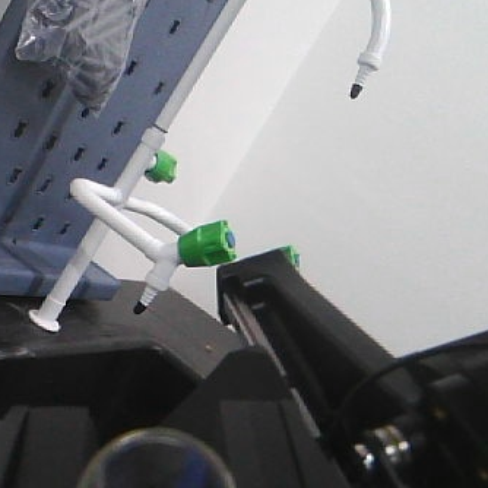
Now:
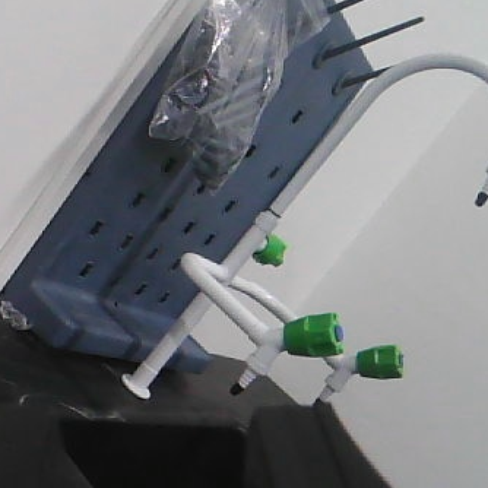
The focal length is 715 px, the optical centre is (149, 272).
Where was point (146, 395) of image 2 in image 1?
[56, 327]
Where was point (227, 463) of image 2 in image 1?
[146, 382]
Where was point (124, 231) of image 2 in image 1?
[10, 164]
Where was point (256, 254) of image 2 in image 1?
[147, 173]
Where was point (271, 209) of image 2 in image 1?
[156, 125]
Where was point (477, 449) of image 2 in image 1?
[380, 334]
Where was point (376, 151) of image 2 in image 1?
[259, 57]
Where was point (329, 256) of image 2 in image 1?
[226, 168]
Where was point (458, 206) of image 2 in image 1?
[343, 105]
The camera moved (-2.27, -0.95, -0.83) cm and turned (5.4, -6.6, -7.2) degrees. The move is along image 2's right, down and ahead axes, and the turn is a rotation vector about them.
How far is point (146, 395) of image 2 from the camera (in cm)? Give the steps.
In image 1: (56, 327)
Lens distortion: small
With the camera's turn undone = (56, 327) rotated by (-5.4, 6.6, 7.2) degrees = (128, 388)
Shift in x = 128 - 146 = -18 px
Pixels from centre = 128 - 149 = -21 px
Depth = (focal length · move right - pixels from centre · move ahead) / shift = (715 · (-2.27) - (-21) · (-0.83)) / (-18) = (-1623.05 - 17.43) / (-18) = -1640.48 / (-18) = 91.1 cm
